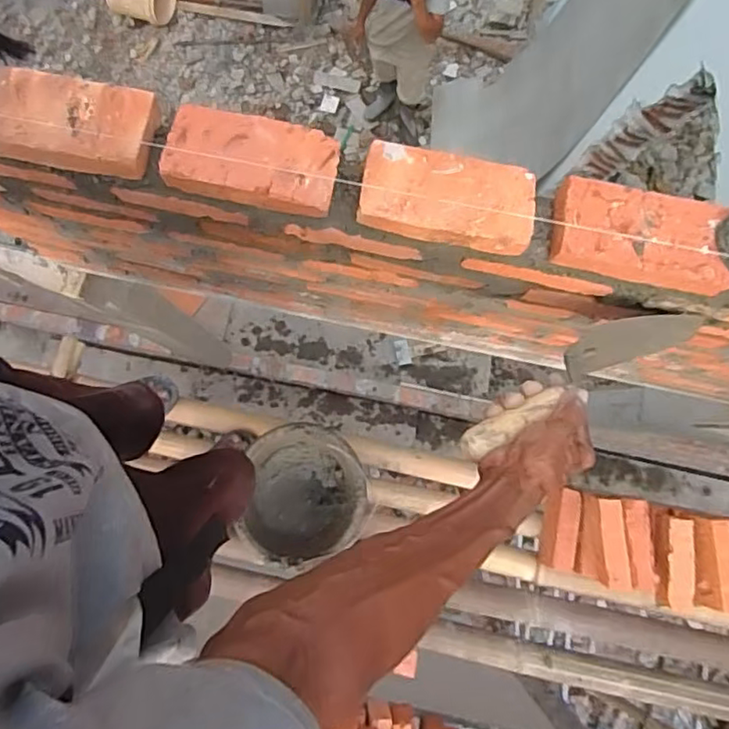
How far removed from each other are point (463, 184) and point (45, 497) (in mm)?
419

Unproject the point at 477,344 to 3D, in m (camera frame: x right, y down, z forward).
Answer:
(0.197, -0.052, 1.109)

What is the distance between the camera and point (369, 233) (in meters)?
0.597

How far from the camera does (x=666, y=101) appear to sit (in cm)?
199.1

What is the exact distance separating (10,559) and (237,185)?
0.373 m

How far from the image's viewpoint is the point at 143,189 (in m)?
0.578

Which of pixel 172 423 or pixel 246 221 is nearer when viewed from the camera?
pixel 246 221

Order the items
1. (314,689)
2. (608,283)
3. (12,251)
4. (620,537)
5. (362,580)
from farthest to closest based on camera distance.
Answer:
1. (620,537)
2. (12,251)
3. (608,283)
4. (362,580)
5. (314,689)

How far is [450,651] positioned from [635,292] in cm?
108.8

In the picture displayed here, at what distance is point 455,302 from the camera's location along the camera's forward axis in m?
0.801

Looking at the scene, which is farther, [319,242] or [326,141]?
[319,242]

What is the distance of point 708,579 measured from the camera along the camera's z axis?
4.537 feet

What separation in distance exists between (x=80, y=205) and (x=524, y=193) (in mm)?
508

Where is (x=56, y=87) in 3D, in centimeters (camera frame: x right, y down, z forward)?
(-30.1, -27.1, 52.7)

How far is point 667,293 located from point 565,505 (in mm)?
920

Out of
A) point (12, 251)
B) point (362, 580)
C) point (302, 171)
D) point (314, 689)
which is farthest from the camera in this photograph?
point (12, 251)

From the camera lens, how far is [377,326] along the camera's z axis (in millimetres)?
1113

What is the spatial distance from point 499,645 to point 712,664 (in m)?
0.485

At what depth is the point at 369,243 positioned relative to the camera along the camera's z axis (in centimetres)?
62.2

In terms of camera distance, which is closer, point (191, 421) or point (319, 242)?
point (319, 242)

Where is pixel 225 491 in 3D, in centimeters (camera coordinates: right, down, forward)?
(-18.0, 14.9, 79.8)

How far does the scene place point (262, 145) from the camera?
53.5 cm

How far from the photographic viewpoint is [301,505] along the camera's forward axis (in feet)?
4.528
